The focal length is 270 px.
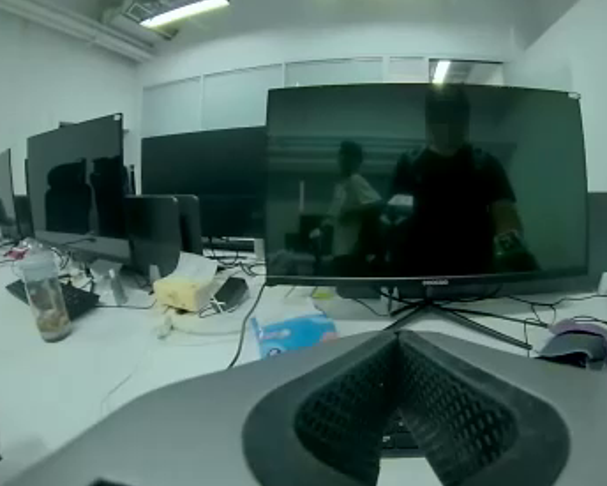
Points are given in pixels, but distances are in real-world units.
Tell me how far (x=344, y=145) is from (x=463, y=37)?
3162 millimetres

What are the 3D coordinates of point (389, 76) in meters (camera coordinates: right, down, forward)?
(0.883, -1.915, 2.600)

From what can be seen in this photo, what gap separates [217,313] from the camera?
66.6cm

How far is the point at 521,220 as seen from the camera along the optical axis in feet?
1.194

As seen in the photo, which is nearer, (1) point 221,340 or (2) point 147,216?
(1) point 221,340

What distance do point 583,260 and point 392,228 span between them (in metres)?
0.389

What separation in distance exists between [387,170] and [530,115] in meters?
0.296

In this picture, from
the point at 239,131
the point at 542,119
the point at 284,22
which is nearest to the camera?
the point at 542,119

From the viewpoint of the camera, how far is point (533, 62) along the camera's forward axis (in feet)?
5.634

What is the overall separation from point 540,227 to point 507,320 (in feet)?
0.699

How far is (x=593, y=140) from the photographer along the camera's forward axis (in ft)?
3.571

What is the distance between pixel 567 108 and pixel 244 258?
3.539ft

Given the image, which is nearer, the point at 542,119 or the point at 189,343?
the point at 542,119

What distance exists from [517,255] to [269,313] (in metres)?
0.480

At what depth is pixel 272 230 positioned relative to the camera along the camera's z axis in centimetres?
51.7

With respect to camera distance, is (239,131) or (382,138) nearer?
(382,138)

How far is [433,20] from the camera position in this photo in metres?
2.166

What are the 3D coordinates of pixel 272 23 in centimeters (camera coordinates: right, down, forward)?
(-58.8, -271.2, 285.8)

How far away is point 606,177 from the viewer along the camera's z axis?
1.019m

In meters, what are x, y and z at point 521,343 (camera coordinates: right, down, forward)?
(0.360, 0.196, 0.357)

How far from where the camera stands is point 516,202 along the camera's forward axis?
14.29 inches

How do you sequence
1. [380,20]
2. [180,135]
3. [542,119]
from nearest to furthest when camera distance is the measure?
[542,119] → [180,135] → [380,20]

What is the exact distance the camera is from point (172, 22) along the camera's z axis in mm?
3308
